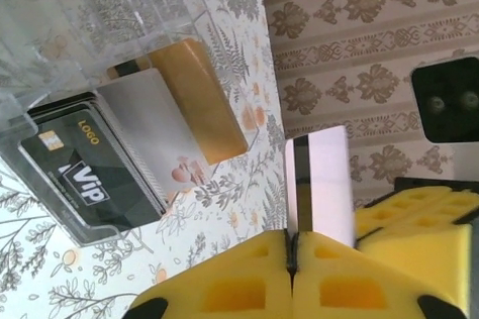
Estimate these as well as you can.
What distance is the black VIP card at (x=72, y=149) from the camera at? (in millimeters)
212 millimeters
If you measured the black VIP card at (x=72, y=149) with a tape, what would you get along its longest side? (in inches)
3 inches
